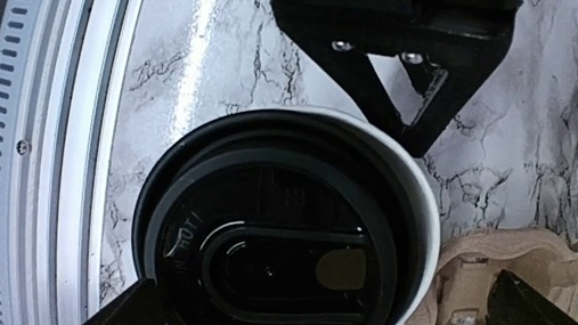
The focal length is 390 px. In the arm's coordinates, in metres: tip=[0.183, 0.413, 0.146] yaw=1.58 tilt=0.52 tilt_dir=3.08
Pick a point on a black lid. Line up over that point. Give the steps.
Black lid: pixel (275, 238)
Where the gripper would land: (325, 291)
Gap right in the image ~ -0.014 m
Gap up in the image ~ 0.016 m
Image right, in the arm's axes = (cos(yaw), sin(yaw)) = (cos(1.58), sin(1.58)) = (-0.009, 1.000)
Image up, in the arm's axes = (-sin(yaw), cos(yaw)) = (-1.000, -0.009)
Move = gap right * image right + gap up * image up = -0.014 * (-0.009, 1.000) + 0.016 * (-1.000, -0.009) = (-0.016, -0.014) m
New position = tip + move = (0.183, 0.413) + (-0.016, -0.014) = (0.167, 0.399) m
Distance to move = sqrt((-0.016)**2 + (-0.014)**2) = 0.021 m
Already lined up (within 0.02 m)? 0.021 >= 0.02, so no
